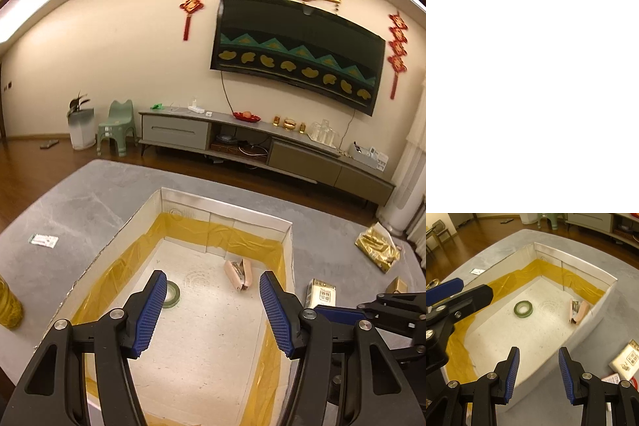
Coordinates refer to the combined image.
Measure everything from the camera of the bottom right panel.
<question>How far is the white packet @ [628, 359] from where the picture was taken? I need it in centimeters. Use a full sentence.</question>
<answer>The z-distance from the camera to the white packet @ [628, 359] is 19.5 centimetres.</answer>
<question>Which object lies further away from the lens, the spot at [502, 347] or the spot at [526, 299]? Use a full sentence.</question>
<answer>In this photo, of the spot at [502, 347] and the spot at [526, 299], the more distant one is the spot at [526, 299].</answer>
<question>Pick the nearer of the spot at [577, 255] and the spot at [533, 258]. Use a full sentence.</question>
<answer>Between the spot at [533, 258] and the spot at [577, 255], the nearer to the camera turns out to be the spot at [533, 258].</answer>
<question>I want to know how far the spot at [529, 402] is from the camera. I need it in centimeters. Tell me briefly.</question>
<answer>The spot at [529, 402] is at a depth of 22.1 centimetres.</answer>
